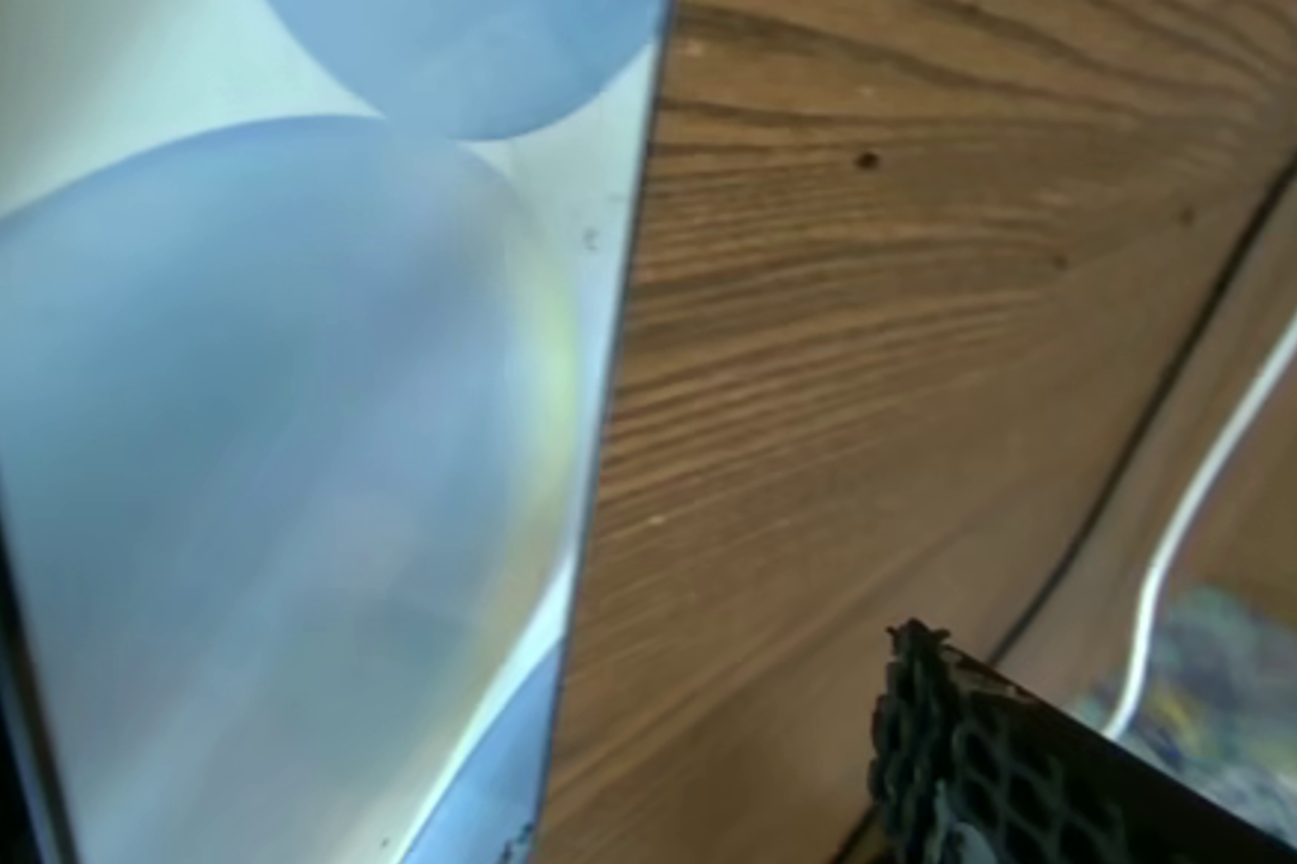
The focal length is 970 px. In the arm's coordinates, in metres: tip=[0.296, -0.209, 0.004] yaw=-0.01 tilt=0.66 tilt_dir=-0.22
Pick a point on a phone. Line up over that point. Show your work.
Phone: pixel (238, 69)
Spot straight below the gripper: (407, 582)
Offset right in the picture ≈ -0.011 m
Offset up in the picture ≈ 0.059 m
Picture right, in the arm's axes = (cos(yaw), sin(yaw)) = (cos(-0.01), sin(-0.01)) = (1.000, -0.010)
Picture up, in the arm's axes = (-sin(yaw), cos(yaw)) = (0.010, 1.000)
Move = offset right × picture right + offset up × picture up = -0.011 × (1.000, -0.010) + 0.059 × (0.010, 1.000) = (-0.010, 0.059) m
Target = tip + move = (0.296, -0.209) + (-0.010, 0.059) = (0.286, -0.150) m
Distance to move = √((-0.010)² + 0.059²) = 0.060 m
Lined up before moving (within 0.02 m)? 0.060 ≥ 0.02, so no
